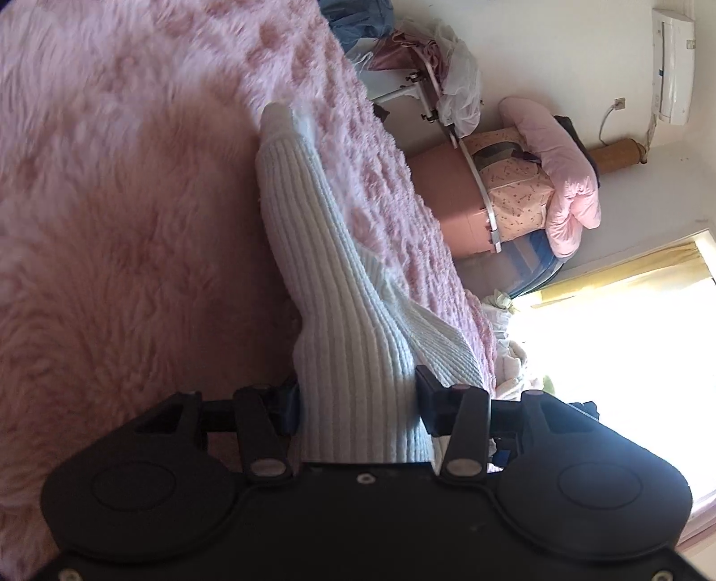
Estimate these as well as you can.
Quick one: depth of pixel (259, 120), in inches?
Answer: 8.9 in.
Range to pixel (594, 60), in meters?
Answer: 1.233 m.
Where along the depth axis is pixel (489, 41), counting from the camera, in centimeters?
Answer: 125.7 cm.
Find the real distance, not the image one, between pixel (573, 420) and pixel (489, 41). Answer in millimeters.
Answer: 1852 mm.
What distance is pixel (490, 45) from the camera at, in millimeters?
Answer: 1278 mm.
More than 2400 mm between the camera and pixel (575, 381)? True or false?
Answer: False.
